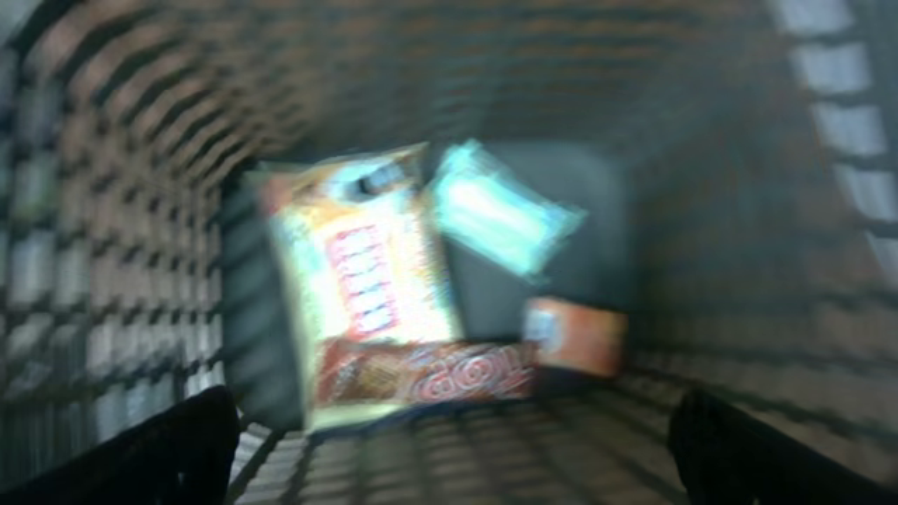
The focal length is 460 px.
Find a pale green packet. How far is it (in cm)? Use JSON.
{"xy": [497, 216], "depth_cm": 39.5}
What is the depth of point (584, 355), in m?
0.386
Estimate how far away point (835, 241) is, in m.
0.247
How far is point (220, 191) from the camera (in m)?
0.368
